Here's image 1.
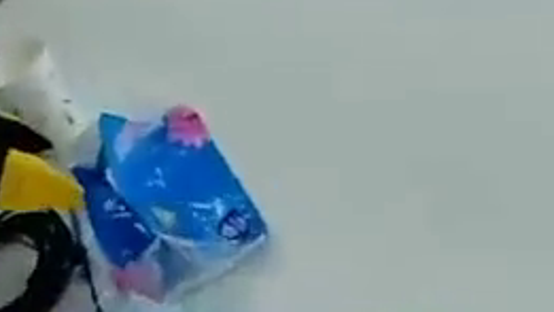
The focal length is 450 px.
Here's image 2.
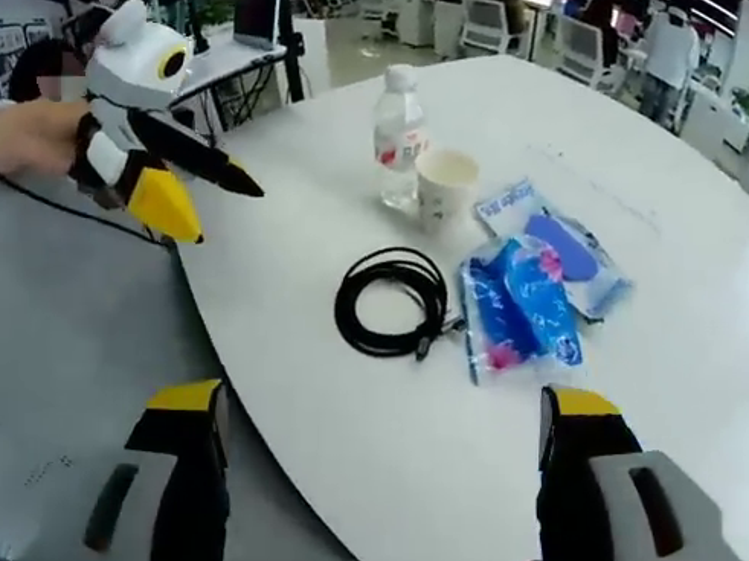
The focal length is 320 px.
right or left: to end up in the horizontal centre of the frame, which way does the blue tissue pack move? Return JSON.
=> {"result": "left"}
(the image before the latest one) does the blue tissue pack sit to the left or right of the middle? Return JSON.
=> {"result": "left"}
